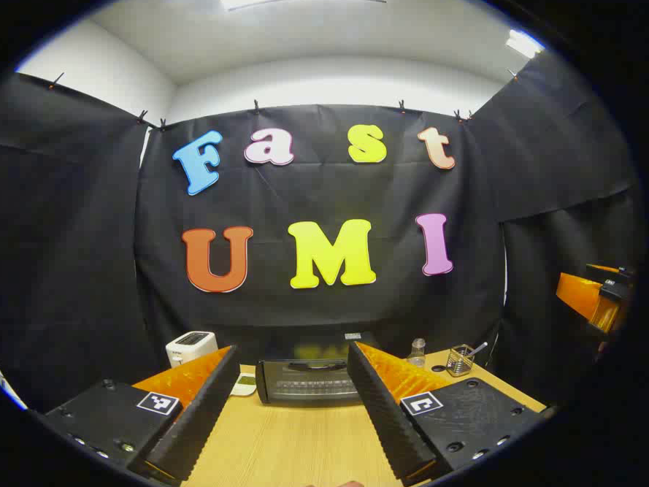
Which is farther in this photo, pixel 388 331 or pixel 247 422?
pixel 388 331

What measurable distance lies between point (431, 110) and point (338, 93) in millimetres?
581

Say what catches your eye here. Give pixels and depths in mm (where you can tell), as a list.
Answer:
- white toaster [190, 347]: 562 mm
- small black electric oven [307, 380]: 479 mm
- wooden table [285, 447]
- wire cup [461, 359]
- glass bottle [417, 352]

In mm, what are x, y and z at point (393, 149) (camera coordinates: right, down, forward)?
(344, -509, 1007)

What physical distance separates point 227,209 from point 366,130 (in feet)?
2.550

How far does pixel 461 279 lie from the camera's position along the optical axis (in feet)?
2.858

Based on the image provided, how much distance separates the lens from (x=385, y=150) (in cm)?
100.8

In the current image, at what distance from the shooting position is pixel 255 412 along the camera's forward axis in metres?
0.443

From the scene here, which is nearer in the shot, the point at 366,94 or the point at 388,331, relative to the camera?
the point at 388,331

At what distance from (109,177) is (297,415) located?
3.763 ft

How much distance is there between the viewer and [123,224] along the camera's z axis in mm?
677

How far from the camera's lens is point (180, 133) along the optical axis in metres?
0.888

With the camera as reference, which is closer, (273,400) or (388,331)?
(273,400)

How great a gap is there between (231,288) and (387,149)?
98.2cm

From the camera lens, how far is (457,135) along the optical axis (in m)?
0.975

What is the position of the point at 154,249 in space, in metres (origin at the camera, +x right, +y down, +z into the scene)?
(-0.686, 0.024, 0.767)

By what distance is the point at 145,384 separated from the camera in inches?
2.56

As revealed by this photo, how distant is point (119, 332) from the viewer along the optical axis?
573mm
